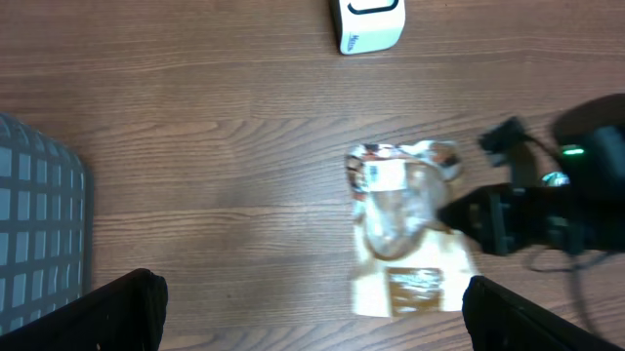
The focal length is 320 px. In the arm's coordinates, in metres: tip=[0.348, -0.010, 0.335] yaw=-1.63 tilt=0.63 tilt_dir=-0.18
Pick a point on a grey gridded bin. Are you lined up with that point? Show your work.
Grey gridded bin: at (40, 224)
Going straight down, the gripper lands at: (290, 241)
Offset right in the picture ≈ -0.245 m
Offset up in the picture ≈ 0.018 m
Picture right, in the arm's axes = (cos(yaw), sin(yaw)) = (cos(-1.63), sin(-1.63)) = (-0.059, -0.998)
Picture up, in the arm's axes = (-sin(yaw), cos(yaw)) = (0.998, -0.059)
Move = offset right × picture right + offset up × picture up = -0.245 × (-0.059, -0.998) + 0.018 × (0.998, -0.059) = (0.032, 0.243) m
New position = tip + move = (0.348, -0.010) + (0.032, 0.243) = (0.380, 0.233) m
Distance to move = √(0.032² + 0.243²) = 0.245 m
Lined up (within 0.02 m)? 0.245 ≥ 0.02, so no
